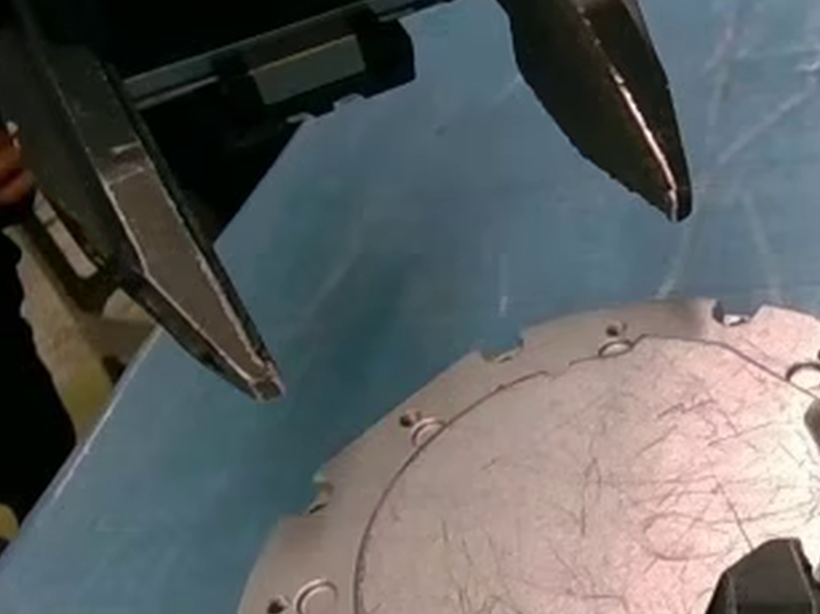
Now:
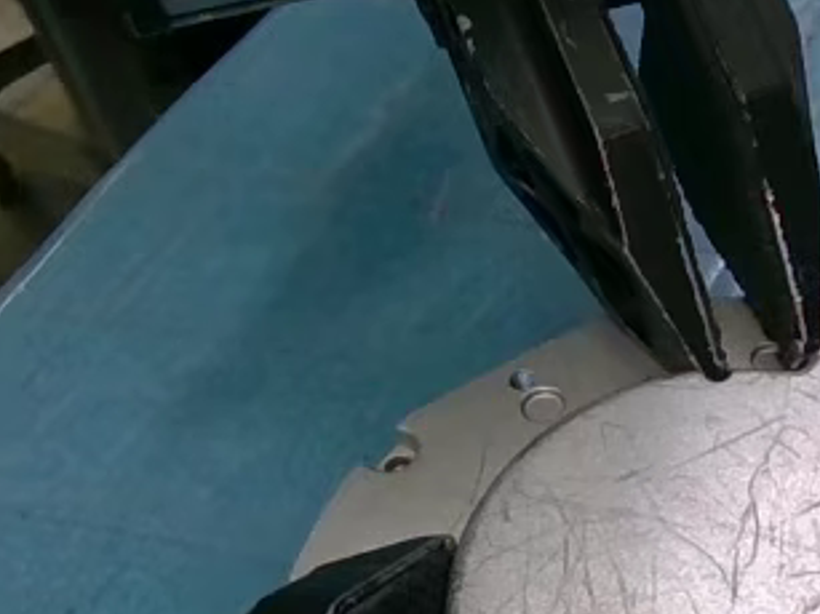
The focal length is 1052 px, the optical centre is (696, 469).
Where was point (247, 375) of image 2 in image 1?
[264, 483]
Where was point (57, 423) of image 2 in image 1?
[118, 553]
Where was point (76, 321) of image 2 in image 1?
[127, 468]
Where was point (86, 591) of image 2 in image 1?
out of view
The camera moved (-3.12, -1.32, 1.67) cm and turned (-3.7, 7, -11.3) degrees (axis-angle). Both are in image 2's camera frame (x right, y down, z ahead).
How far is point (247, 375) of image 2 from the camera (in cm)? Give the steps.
Match in image 1: (264, 483)
Lens distortion: small
Without the rotation = (264, 483) rotated by (3.7, -7, 11.3) degrees = (117, 310)
Shift in x = 117 - 247 = -130 px
Pixels from centre = 117 - 696 = -579 px
Depth = (focal length · move right - pixels from centre · move ahead) / shift = (1052 · (-3.12) - (-579) · 1.67) / (-130) = (-3282.24 - (-966.93)) / (-130) = -2315.31 / (-130) = 17.8 cm
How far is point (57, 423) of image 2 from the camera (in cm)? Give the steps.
Match in image 1: (118, 553)
Lens distortion: too large to triangulate
Estimated depth ≈ 17.3 cm
